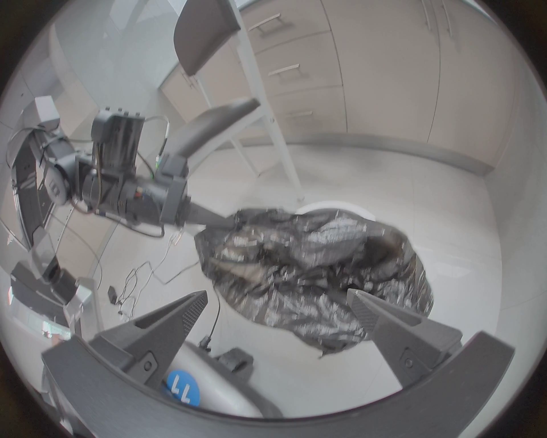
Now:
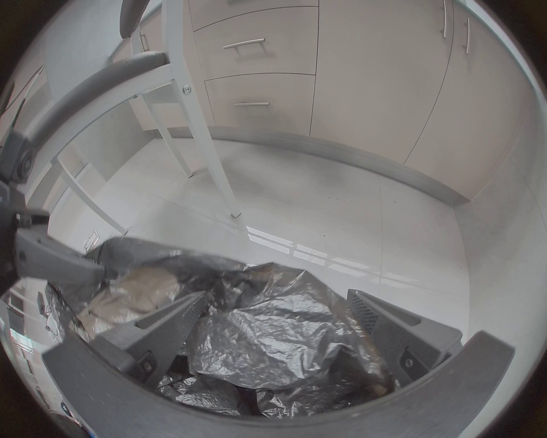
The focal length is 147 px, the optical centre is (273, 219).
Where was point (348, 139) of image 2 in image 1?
[378, 130]
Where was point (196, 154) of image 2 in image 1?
[257, 159]
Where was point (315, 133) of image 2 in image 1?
[351, 130]
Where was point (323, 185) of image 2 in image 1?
[364, 169]
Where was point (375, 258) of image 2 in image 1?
[410, 220]
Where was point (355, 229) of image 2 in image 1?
[392, 200]
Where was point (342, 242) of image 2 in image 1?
[382, 210]
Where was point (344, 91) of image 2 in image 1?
[367, 94]
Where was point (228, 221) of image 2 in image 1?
[295, 203]
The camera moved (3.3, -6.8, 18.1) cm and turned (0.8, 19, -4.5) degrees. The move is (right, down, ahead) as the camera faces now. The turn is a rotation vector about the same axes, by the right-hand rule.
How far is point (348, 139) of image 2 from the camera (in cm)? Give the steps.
Match in image 1: (378, 130)
Lens distortion: too large to triangulate
Estimated depth ≈ 46.0 cm
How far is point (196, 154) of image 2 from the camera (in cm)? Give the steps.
Match in image 1: (257, 159)
Lens distortion: too large to triangulate
Estimated depth ≈ 69.0 cm
